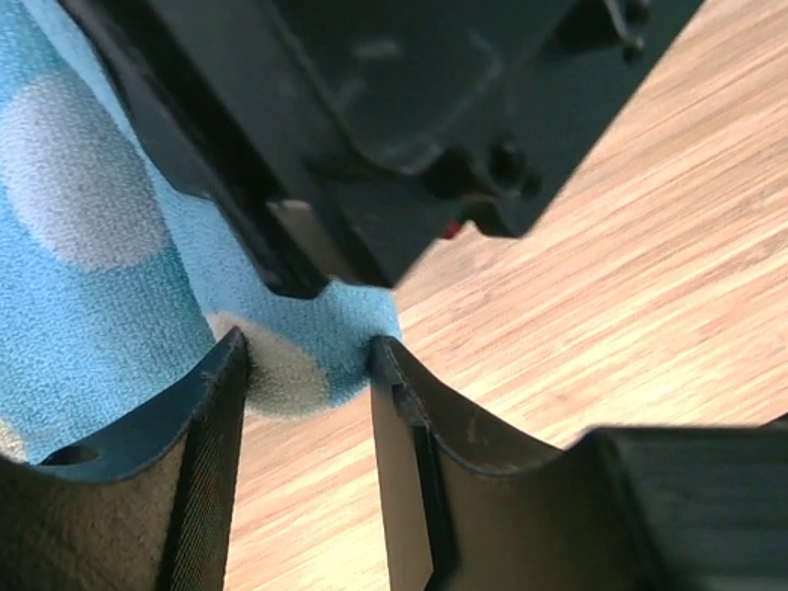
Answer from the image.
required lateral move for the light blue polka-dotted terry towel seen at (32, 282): left
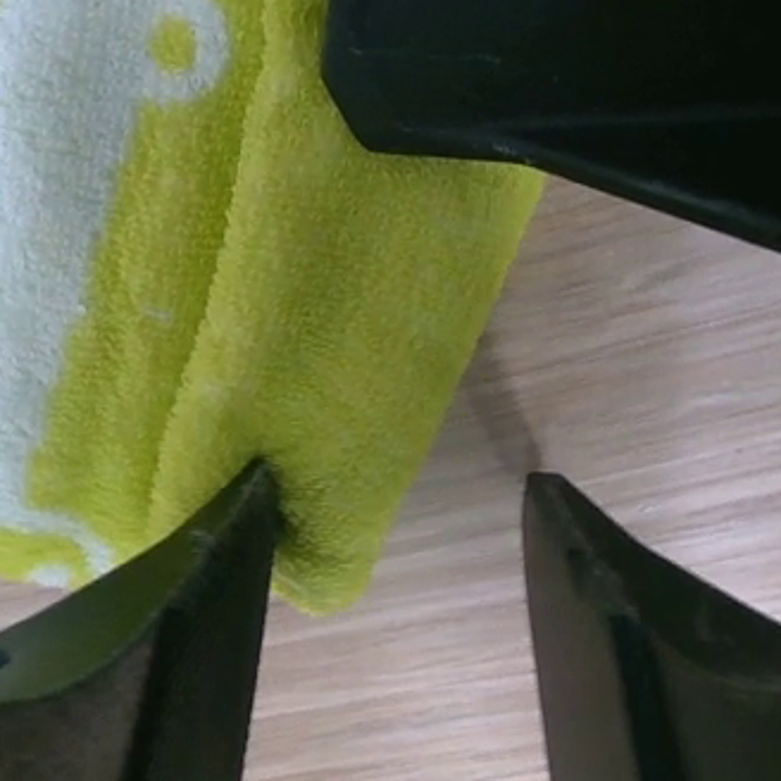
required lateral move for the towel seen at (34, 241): left
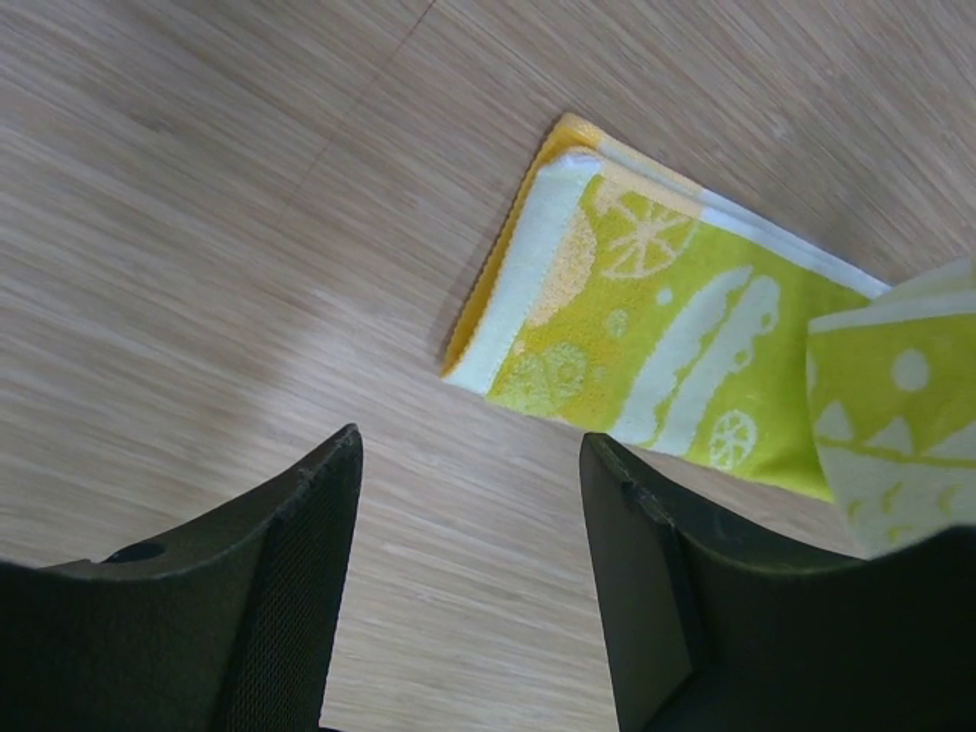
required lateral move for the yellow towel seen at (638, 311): right
